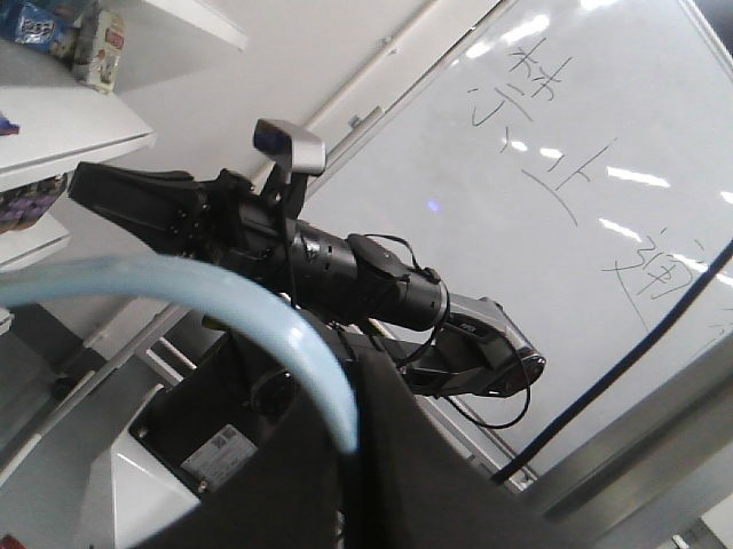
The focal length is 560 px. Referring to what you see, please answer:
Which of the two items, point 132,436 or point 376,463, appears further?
point 132,436

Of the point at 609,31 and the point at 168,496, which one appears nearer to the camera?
the point at 168,496

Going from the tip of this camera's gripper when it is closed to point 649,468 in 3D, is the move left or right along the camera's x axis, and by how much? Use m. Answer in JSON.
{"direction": "right", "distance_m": 0.139}

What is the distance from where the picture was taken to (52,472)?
134.6 cm

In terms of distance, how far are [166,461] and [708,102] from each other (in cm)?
115.1

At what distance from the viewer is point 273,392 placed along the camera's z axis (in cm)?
46.0

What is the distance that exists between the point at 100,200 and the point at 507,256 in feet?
3.122

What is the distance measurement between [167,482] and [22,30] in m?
0.898

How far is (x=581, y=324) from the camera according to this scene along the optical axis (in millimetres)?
1216

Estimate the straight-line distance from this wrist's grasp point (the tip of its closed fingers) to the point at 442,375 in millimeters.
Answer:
492

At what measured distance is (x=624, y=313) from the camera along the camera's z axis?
1213 mm

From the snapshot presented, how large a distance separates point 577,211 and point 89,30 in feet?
3.417

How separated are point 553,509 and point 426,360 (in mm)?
322

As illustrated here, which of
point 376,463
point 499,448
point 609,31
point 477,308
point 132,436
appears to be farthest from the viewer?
point 499,448

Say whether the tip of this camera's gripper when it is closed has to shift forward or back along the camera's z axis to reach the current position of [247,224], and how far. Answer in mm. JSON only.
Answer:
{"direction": "forward", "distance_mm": 266}

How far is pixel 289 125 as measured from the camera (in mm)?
412

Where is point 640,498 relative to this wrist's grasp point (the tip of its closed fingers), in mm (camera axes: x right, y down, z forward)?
(136, 86, 145)

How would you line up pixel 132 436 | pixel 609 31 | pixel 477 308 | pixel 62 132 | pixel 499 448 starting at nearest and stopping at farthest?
pixel 132 436
pixel 477 308
pixel 62 132
pixel 609 31
pixel 499 448

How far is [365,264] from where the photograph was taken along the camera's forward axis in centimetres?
45.8

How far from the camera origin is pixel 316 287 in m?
0.444

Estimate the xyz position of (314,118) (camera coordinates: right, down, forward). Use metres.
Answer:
(-0.092, -0.332, 1.415)

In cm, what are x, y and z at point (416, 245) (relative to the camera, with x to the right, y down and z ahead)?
(13.6, -1.0, 116.9)

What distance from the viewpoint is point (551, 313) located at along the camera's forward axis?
1208 mm

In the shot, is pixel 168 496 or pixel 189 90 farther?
pixel 189 90

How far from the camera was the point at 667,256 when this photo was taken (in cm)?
118.1

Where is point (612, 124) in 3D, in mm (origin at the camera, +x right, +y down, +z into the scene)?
(514, -249, 1114)

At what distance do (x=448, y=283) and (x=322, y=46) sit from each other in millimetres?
659
